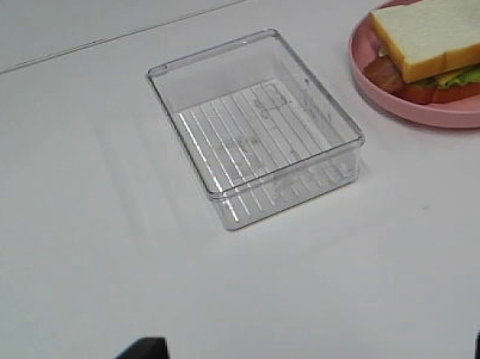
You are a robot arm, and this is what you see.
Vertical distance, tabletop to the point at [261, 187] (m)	0.03
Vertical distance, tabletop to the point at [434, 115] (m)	0.02
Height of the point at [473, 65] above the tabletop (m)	0.03
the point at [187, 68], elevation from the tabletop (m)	0.04
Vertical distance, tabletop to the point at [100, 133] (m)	0.00
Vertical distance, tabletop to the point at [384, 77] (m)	0.03
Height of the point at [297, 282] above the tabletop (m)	0.00
